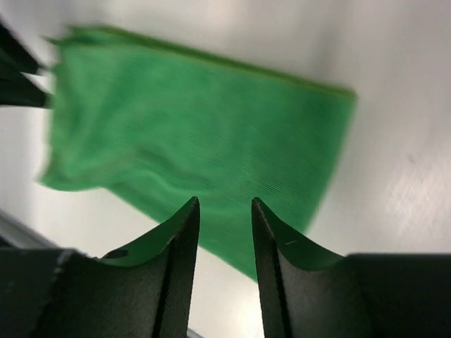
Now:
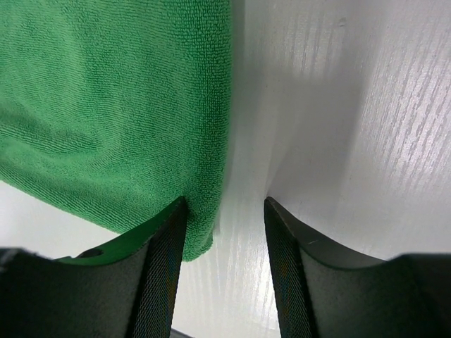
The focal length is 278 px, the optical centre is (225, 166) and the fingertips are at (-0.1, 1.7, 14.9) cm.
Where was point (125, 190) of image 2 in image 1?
[225, 221]
